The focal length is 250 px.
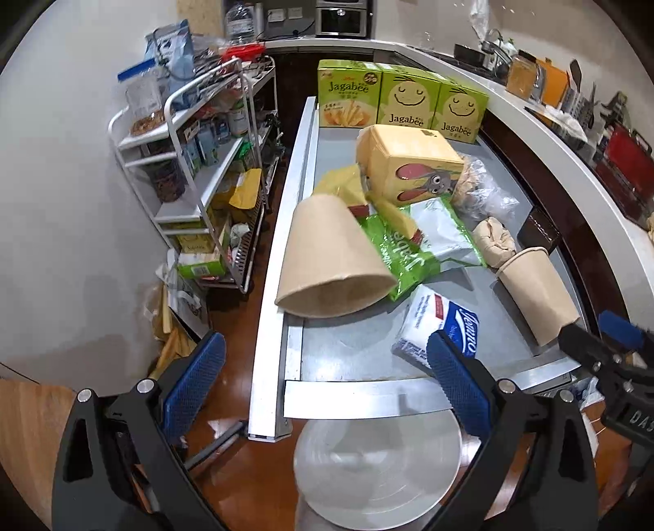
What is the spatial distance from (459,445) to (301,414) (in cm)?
33.8

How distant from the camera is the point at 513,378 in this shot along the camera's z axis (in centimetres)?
15.3

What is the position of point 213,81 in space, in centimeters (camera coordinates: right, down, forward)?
(-32.6, -54.6, 53.6)

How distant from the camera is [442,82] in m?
0.302

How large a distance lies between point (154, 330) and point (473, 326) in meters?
0.736

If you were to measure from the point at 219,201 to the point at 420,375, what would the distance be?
0.838 meters

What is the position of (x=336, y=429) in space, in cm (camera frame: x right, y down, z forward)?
(2.7, 36.9, 48.4)

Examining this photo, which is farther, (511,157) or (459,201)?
(511,157)

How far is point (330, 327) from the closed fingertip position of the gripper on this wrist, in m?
0.067

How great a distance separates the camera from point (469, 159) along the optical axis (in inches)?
9.60

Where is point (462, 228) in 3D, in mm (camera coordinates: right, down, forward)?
(131, -36, 211)

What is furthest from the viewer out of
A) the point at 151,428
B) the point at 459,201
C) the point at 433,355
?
the point at 459,201

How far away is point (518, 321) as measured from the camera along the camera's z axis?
190mm

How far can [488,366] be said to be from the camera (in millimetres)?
169

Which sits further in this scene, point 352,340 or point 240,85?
point 240,85

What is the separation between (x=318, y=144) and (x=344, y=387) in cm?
33.9

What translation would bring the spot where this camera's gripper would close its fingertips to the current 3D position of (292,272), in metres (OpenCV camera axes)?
(-0.022, -0.031, 0.042)

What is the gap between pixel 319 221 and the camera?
0.189 metres

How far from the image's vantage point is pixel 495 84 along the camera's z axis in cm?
41.5

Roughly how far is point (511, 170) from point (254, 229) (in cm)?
96.0

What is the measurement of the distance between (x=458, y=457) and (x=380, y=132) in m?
0.487

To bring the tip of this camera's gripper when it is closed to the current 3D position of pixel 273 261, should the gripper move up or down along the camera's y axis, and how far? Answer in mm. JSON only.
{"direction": "up", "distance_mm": 39}

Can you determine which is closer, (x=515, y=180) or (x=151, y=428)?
(x=151, y=428)

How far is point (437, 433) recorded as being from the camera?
0.354 metres

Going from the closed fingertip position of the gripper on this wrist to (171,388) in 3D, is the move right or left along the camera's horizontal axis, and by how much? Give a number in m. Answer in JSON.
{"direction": "left", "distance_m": 0.050}

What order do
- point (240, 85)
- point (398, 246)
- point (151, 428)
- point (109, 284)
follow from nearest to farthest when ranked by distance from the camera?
point (151, 428)
point (398, 246)
point (109, 284)
point (240, 85)

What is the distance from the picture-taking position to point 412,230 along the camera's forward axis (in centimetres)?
20.7
